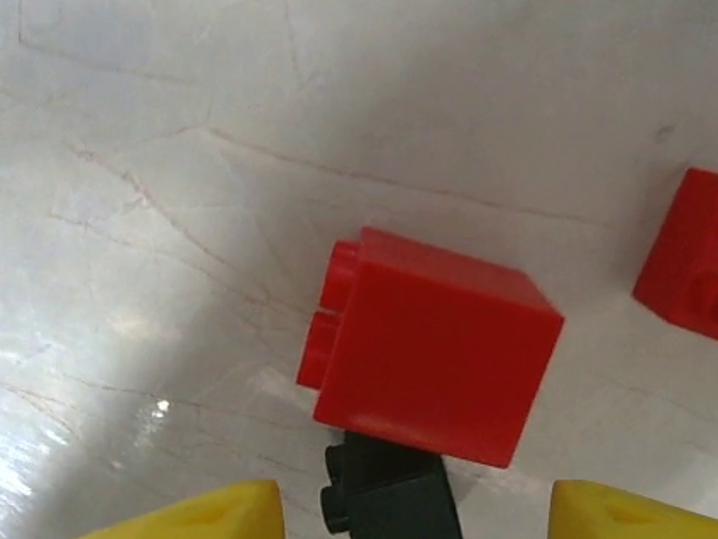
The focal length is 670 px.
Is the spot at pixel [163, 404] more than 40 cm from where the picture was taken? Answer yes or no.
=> no
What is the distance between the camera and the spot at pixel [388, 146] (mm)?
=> roughly 140 mm
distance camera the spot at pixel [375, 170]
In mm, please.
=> roughly 141 mm
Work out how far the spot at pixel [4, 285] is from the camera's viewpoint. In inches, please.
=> roughly 5.8 in
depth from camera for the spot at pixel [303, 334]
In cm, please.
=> roughly 15.0 cm
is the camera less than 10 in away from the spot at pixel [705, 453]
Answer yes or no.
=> yes
